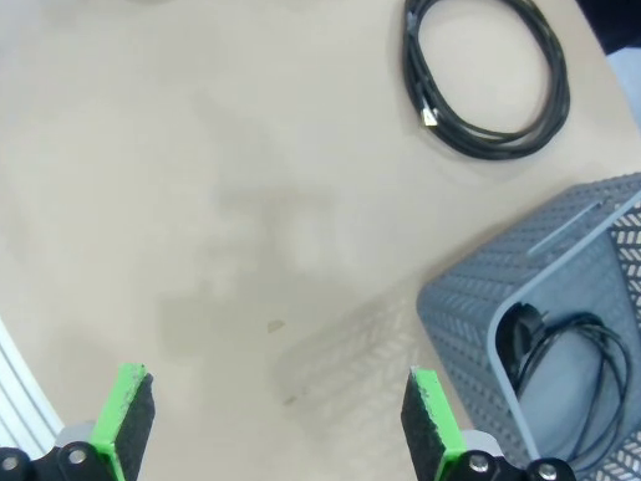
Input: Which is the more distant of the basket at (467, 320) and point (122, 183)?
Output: Point (122, 183).
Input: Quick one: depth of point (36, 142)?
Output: Around 11.4 inches.
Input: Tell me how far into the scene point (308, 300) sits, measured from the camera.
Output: Around 12.8 inches.
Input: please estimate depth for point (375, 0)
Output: Around 12.9 inches.
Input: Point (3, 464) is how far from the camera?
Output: Around 2.8 inches.
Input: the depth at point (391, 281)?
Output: Around 13.1 inches.
